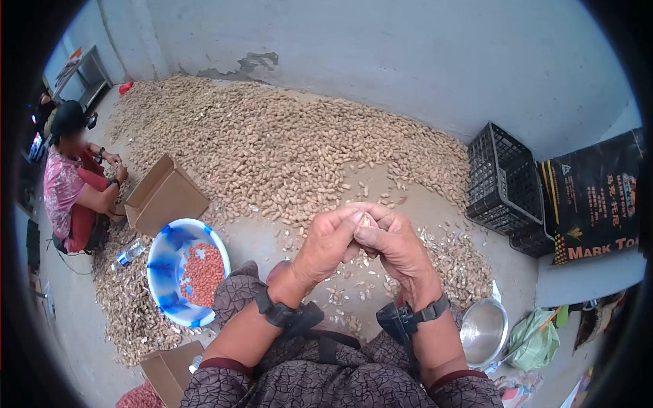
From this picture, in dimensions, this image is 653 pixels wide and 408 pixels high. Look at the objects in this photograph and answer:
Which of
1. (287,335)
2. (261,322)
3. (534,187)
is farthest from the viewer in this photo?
(534,187)

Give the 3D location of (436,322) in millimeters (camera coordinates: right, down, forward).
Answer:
(144, 165, 234)

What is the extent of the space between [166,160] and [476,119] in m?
1.285

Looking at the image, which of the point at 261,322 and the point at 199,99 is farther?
the point at 199,99

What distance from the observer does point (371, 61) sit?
0.726 metres

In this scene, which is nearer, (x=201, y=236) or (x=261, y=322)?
(x=261, y=322)

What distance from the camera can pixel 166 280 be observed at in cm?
57.6

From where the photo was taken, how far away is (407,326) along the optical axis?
233 mm

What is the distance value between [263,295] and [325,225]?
120 millimetres

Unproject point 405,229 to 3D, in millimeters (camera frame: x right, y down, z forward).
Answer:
(92, 31, 258)

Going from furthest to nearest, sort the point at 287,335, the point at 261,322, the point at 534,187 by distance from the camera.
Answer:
the point at 534,187, the point at 287,335, the point at 261,322

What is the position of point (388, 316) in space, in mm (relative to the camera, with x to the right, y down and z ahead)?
(70, 146, 238)

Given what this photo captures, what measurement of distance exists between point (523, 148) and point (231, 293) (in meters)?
1.227

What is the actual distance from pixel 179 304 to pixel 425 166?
3.761ft

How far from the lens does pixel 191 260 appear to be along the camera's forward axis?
63.7 centimetres

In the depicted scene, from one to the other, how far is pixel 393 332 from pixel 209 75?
155.0 centimetres

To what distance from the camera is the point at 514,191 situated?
795 mm

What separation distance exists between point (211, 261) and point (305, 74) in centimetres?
94.1

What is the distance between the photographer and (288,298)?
0.768 feet

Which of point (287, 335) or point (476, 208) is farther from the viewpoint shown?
point (476, 208)

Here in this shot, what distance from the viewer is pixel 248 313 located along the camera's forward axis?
0.233m

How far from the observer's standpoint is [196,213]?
67.3cm

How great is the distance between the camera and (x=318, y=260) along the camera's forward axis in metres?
0.231
